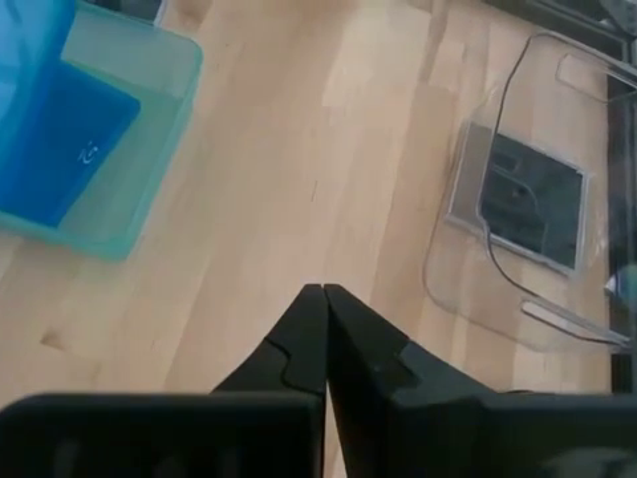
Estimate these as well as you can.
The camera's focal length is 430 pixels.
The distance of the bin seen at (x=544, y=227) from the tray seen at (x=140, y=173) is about 15.6 in.
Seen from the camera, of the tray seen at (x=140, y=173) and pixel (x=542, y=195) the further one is pixel (x=542, y=195).
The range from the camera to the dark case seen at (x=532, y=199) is 18.4 in.
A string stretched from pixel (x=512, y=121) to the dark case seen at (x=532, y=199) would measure 3.8 in.
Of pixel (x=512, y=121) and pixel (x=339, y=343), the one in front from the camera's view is pixel (x=339, y=343).
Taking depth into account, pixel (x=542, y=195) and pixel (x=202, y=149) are 13.8 in apart.
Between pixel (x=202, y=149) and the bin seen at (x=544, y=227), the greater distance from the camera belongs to the bin seen at (x=544, y=227).
